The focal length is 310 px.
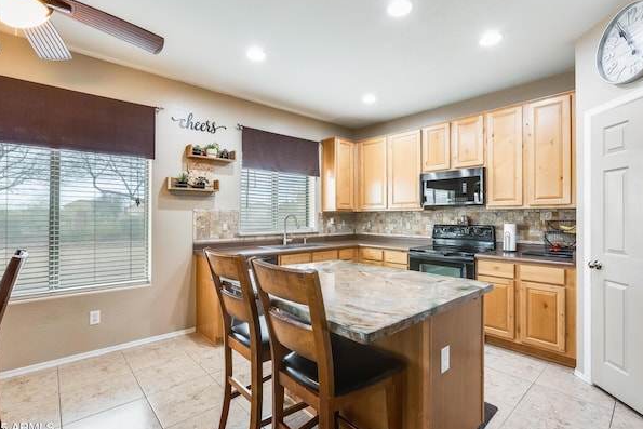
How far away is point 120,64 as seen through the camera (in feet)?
10.2

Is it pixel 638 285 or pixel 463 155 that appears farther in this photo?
pixel 463 155

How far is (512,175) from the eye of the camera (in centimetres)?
335

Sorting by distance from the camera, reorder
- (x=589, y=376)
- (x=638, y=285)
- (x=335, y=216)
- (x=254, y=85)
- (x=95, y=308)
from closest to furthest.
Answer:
(x=638, y=285), (x=589, y=376), (x=95, y=308), (x=254, y=85), (x=335, y=216)

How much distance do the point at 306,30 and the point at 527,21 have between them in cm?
171

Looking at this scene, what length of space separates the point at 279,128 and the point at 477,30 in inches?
104

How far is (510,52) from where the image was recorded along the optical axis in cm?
286

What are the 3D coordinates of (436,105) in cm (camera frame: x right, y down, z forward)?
(156, -148, 425)

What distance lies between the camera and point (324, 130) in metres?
4.98

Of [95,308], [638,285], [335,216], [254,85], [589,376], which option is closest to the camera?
[638,285]

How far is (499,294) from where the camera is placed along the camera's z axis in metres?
3.08

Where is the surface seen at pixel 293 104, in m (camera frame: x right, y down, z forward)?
(-0.38, -1.49, 4.24)

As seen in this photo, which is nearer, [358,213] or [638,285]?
[638,285]

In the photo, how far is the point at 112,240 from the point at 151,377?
4.66 feet

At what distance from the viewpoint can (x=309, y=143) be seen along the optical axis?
471 cm

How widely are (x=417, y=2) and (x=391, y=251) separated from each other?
8.91ft

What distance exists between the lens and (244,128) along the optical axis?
157 inches

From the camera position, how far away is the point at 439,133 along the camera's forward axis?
398cm

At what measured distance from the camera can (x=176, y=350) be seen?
307 cm

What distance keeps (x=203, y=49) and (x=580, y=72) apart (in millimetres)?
3219

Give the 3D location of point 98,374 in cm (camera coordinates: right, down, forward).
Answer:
(-186, 134, 261)

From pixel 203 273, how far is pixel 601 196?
363 cm
